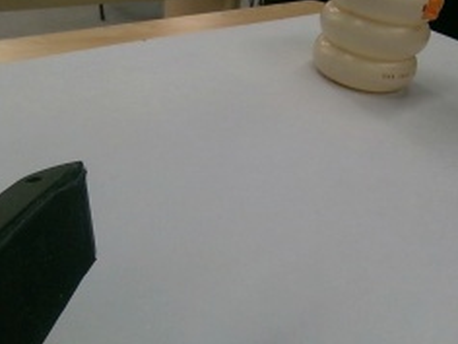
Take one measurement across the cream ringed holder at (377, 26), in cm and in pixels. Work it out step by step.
True size: about 9.5 cm
Edges: (325, 4), (424, 44)
Apparent size = sqrt((424 - 325)^2 + (44 - 4)^2) = 107 px
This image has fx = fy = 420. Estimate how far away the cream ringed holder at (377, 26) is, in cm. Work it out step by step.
Distance = focal length * true size / apparent size = 420 * 9.5 / 107 = 37.3 cm
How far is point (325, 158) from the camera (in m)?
0.30
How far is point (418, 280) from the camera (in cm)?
22.1
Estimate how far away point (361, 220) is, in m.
0.25
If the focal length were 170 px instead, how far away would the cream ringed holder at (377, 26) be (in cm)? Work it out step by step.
Distance = focal length * true size / apparent size = 170 * 9.5 / 107 = 15.1 cm
